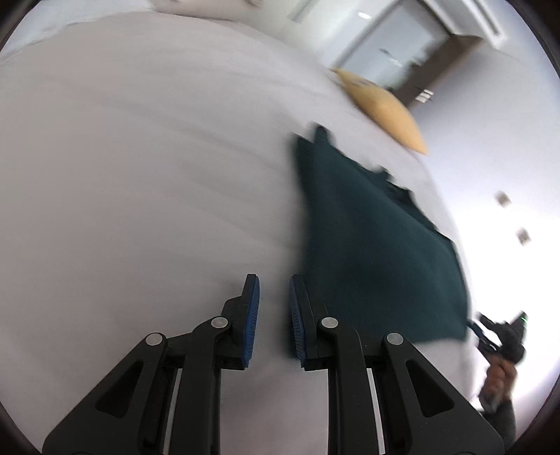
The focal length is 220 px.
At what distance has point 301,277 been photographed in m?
0.115

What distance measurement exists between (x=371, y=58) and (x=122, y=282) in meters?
3.745

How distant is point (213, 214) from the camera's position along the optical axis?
154mm

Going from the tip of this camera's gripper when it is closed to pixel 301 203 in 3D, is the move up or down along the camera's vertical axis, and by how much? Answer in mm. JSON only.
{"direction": "up", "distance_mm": 58}

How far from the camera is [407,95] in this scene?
186.0 cm

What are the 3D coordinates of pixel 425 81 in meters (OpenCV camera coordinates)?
(1.785, -1.722, 1.614)

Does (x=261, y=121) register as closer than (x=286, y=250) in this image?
No

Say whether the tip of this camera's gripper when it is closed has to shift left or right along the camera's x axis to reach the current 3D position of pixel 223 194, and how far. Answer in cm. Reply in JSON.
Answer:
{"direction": "left", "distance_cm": 3.9}

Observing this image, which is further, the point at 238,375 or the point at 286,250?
the point at 286,250

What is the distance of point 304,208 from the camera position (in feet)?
0.670

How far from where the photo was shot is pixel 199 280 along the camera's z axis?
4.94 inches

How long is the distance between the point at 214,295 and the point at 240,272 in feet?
0.083

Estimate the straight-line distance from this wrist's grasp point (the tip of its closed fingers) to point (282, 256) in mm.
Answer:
39

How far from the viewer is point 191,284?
0.398 feet

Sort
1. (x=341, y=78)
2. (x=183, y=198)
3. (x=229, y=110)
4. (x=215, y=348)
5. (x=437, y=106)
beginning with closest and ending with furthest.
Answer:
(x=215, y=348) → (x=183, y=198) → (x=229, y=110) → (x=341, y=78) → (x=437, y=106)

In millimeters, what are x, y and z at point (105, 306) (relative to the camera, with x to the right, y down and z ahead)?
(-91, 42, 86)

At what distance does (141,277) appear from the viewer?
0.107m

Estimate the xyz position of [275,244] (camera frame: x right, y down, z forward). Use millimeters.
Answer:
(2, 12, 170)

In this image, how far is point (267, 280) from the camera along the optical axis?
15.0 centimetres

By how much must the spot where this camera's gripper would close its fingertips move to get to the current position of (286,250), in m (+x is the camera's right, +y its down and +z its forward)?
(0.011, -0.017, 0.040)

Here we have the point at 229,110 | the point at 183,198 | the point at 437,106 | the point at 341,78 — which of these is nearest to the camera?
the point at 183,198

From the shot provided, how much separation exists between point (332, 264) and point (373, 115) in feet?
2.339

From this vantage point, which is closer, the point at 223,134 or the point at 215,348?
the point at 215,348

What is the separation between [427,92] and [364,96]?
6.741 feet

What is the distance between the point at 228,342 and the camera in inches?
2.78

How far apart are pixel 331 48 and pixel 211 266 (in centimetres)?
278.6

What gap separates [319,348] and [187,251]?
0.322 ft
